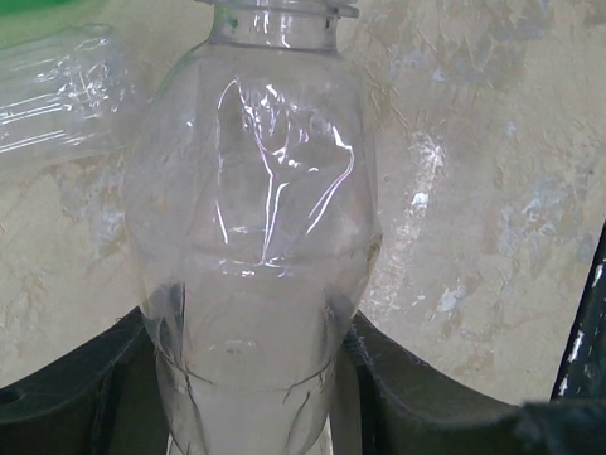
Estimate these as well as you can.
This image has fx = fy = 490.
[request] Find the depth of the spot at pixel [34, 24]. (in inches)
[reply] 10.9 inches
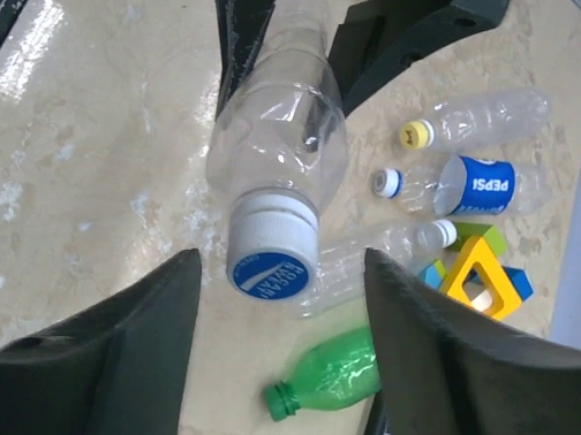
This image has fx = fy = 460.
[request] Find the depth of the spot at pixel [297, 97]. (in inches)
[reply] 6.7 inches
